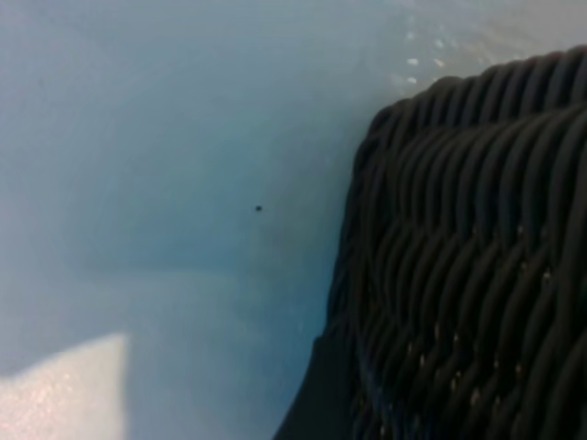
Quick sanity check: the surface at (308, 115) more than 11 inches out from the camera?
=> no
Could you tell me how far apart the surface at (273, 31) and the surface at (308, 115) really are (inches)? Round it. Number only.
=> 1
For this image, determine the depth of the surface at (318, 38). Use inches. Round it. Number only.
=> 5
